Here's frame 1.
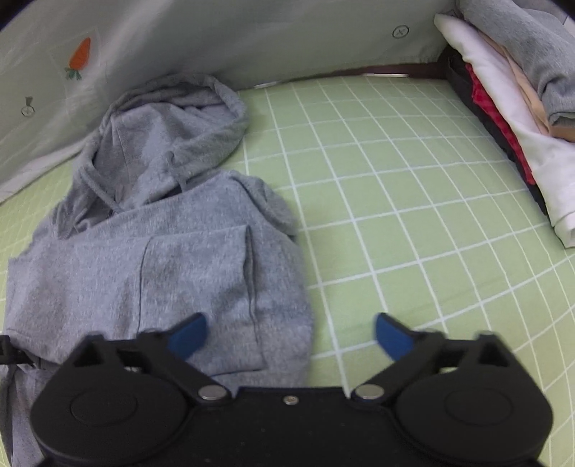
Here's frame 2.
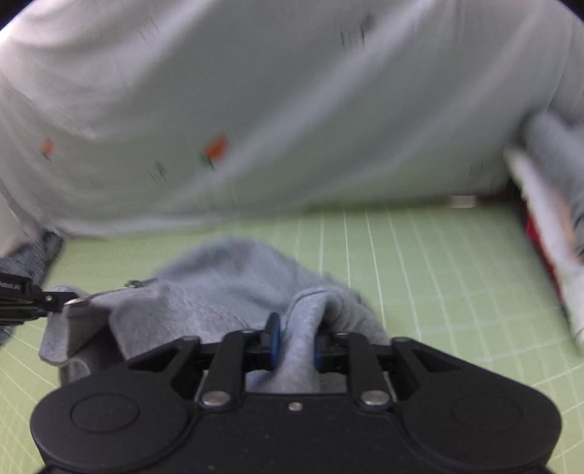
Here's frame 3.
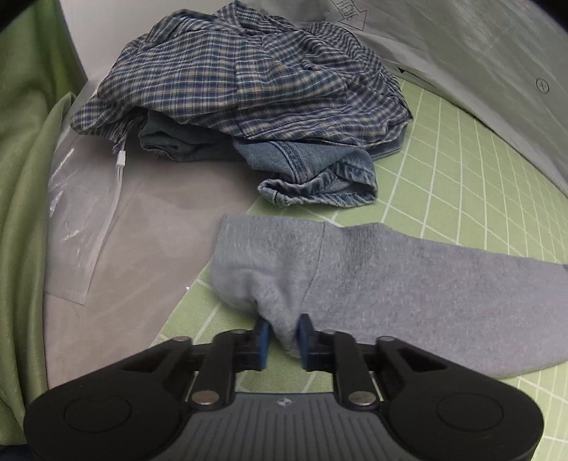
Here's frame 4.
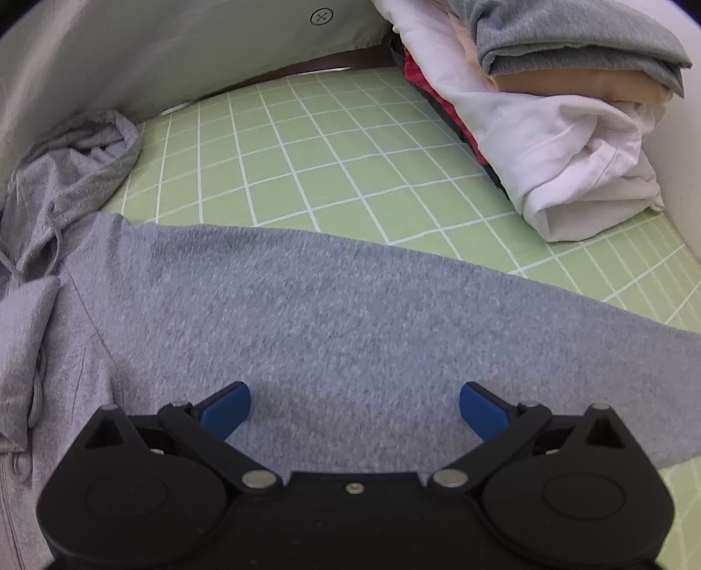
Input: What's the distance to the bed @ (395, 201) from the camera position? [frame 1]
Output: ~21.2 cm.
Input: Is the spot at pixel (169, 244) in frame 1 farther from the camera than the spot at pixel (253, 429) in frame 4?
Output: Yes.
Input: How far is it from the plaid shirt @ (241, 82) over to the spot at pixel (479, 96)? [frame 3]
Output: ~46.7 cm.
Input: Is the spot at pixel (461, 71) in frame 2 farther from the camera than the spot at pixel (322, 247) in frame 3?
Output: Yes.
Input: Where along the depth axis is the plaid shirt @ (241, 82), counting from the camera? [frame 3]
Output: ~17.6 cm.
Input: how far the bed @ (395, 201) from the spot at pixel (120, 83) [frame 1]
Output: ~37.2 cm.
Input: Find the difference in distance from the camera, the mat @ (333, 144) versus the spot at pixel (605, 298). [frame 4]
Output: ~7.1 cm.
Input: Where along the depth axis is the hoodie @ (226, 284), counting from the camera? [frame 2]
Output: ~24.9 cm.
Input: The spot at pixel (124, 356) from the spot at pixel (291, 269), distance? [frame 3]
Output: ~13.1 cm.
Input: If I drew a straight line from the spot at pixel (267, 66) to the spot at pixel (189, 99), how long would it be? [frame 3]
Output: ~7.2 cm.
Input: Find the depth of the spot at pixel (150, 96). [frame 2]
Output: ~32.5 cm.
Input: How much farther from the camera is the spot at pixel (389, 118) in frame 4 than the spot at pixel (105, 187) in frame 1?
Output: 8.3 cm.
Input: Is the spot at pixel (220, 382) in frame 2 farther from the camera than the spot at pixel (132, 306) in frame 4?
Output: No.
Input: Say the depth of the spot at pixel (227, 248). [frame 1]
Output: ~18.2 cm.
